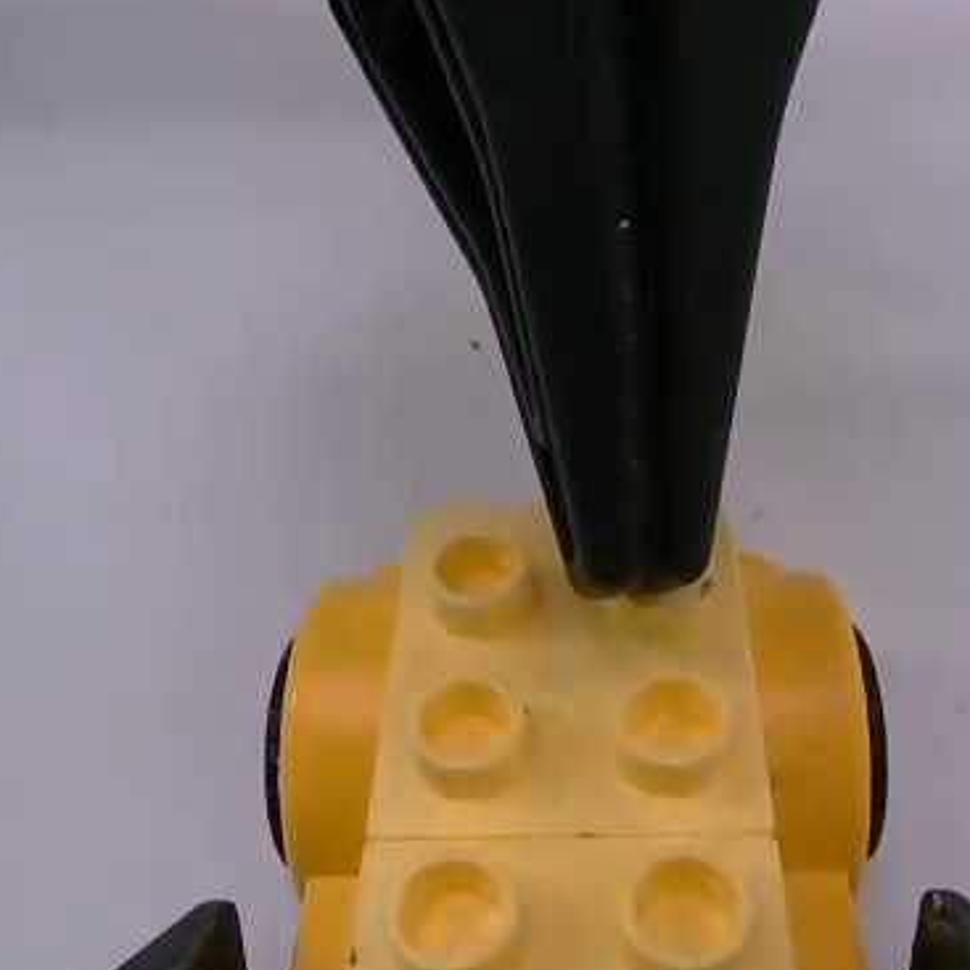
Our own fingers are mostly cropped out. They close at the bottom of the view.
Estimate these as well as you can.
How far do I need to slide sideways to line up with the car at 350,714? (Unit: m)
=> 0.022m left
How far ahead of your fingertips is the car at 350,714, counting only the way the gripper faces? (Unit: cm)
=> 1.0cm
